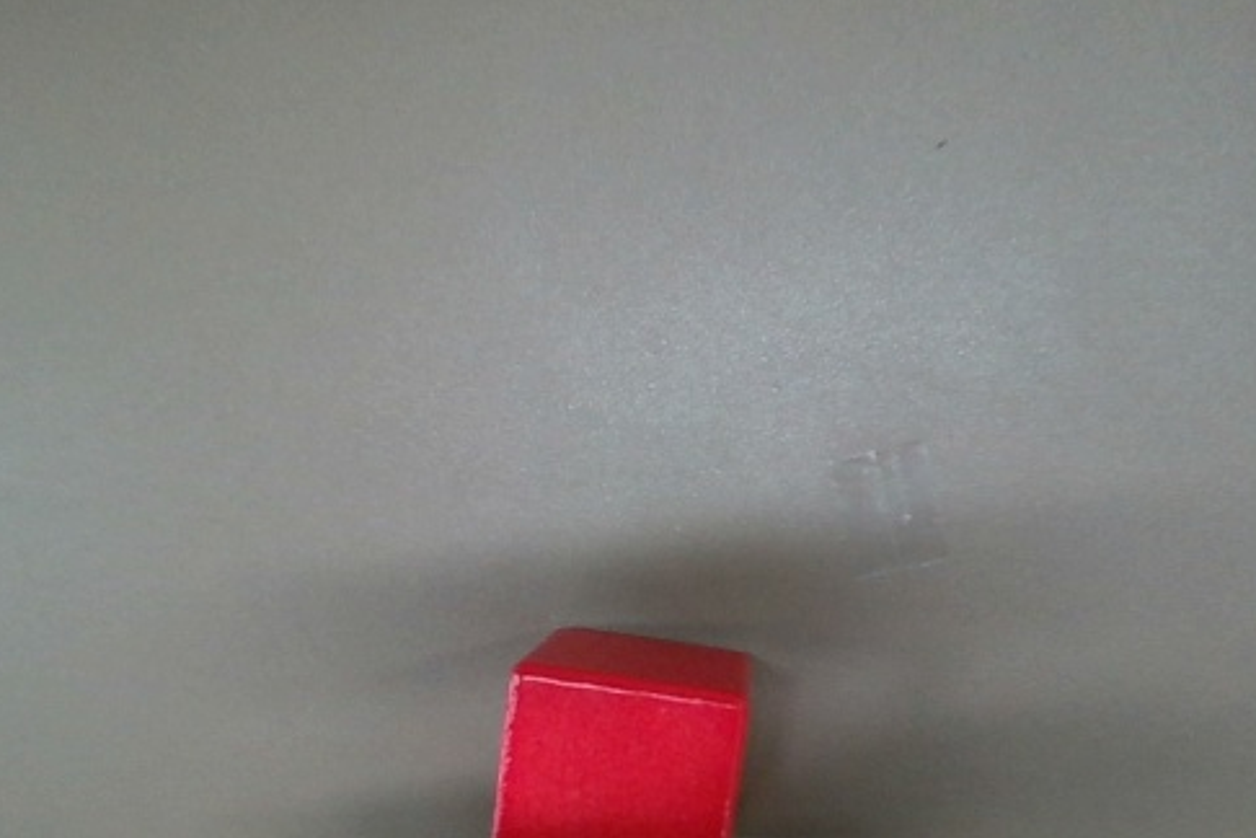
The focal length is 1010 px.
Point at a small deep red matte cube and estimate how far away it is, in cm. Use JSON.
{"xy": [624, 746], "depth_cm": 20.5}
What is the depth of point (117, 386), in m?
0.26
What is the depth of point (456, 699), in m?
0.26
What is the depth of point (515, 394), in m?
0.25
